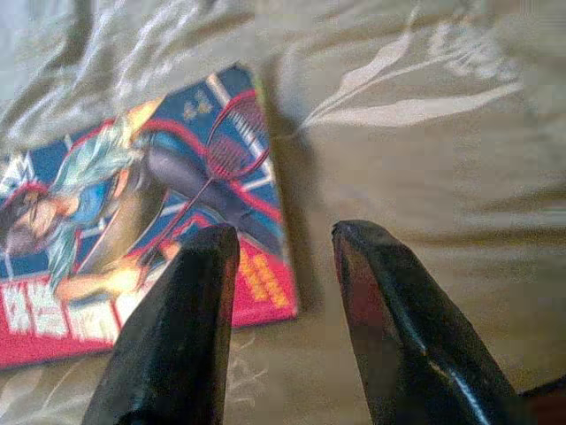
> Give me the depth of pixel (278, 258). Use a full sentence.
The camera is separated from pixel (278, 258) by 17.1 centimetres.
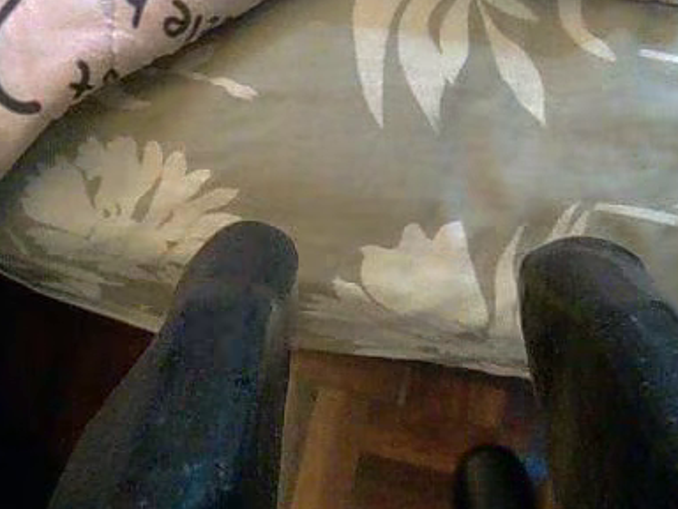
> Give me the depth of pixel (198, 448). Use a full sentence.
The camera is separated from pixel (198, 448) by 5.9 centimetres.
